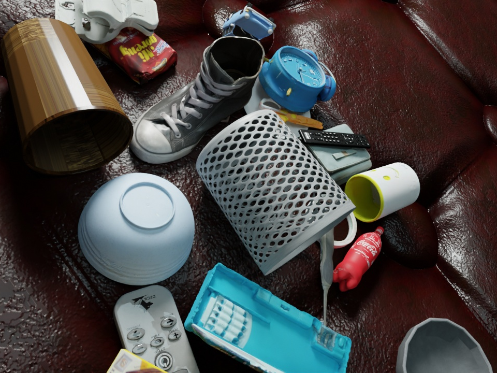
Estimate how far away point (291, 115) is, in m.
0.829
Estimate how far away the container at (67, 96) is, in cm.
61.3
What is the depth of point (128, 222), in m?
0.564
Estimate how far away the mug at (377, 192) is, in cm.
81.7
